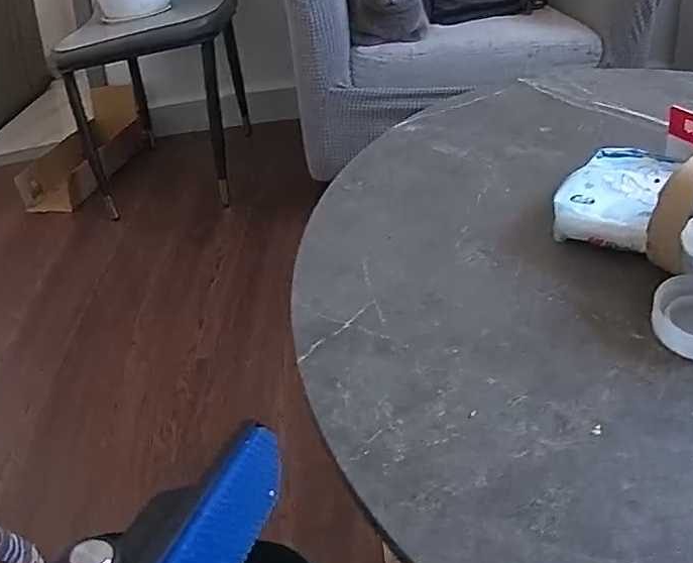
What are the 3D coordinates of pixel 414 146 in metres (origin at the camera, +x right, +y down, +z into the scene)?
(0.038, -0.078, 0.351)

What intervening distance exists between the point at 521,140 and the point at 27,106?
2658mm

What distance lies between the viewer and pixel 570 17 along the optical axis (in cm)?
114.3

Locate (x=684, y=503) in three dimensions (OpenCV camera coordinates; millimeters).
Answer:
(93, 66, 150)

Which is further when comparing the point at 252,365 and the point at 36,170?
the point at 36,170

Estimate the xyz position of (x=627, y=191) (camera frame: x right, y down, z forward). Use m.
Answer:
(0.123, -0.040, 0.250)

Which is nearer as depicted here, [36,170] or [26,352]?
[26,352]

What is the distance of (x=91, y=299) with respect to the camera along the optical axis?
1189 mm

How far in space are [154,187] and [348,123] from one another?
25.83 inches

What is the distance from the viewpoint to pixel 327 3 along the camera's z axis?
0.980 m

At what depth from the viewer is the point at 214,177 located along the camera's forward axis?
1.535 metres

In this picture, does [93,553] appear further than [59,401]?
No

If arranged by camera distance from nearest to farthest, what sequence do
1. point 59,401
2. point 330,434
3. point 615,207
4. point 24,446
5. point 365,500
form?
1. point 365,500
2. point 330,434
3. point 615,207
4. point 24,446
5. point 59,401

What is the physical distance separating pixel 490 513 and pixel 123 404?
896 millimetres

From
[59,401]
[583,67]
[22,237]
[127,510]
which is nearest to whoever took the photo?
[127,510]

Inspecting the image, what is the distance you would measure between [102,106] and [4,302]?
718 millimetres

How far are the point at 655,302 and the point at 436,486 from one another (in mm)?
106

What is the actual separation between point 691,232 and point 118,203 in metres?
1.504

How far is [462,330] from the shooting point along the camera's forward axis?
0.225m

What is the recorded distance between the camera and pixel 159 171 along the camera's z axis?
1.617 metres

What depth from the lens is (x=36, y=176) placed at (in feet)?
5.171

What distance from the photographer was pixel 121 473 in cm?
83.8

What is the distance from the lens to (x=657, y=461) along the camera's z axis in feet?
0.538
